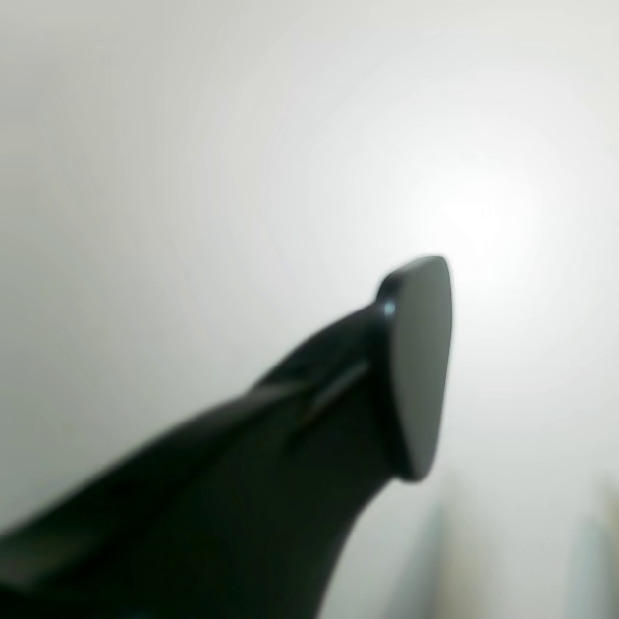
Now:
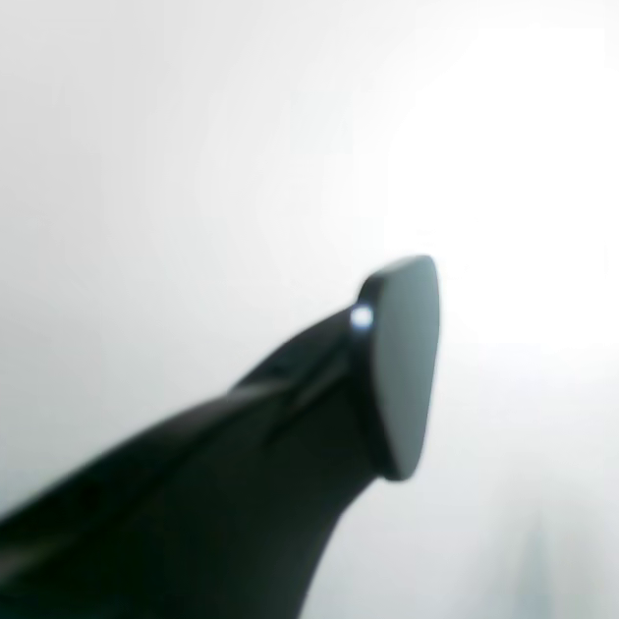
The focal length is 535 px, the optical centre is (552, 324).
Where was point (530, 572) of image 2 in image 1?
[149, 349]
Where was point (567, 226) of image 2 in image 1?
[375, 53]
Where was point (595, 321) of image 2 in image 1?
[356, 139]
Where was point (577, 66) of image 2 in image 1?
out of view
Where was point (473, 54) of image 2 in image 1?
out of view
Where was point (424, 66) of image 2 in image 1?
out of view
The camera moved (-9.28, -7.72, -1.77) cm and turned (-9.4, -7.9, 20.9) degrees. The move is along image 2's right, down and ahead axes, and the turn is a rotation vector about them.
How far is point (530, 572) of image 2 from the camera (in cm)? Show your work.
Same point in image 1: (149, 349)
Lens distortion: small
Without the rotation = (149, 349) rotated by (9.4, 7.9, -20.9) degrees = (274, 381)
Parallax in x = 274 - 530 = -256 px
Pixels from centre = 274 - 552 = -278 px
Depth = (focal length * move right - pixels from centre * move ahead) / parallax = (535 * (-9.28) - (-278) * (-1.77)) / (-256) = (-4964.8 - 492.06) / (-256) = -5456.86 / (-256) = 21.3 cm
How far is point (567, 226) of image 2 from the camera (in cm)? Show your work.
Same point in image 1: (375, 53)
Lens distortion: small
Without the rotation = (375, 53) rotated by (9.4, 7.9, -20.9) degrees = (337, 26)
Parallax in x = 337 - 567 = -230 px
Pixels from centre = 337 - 552 = -215 px
Depth = (focal length * move right - pixels from centre * move ahead) / parallax = (535 * (-9.28) - (-215) * (-1.77)) / (-230) = (-4964.8 - 380.55) / (-230) = -5345.35 / (-230) = 23.2 cm
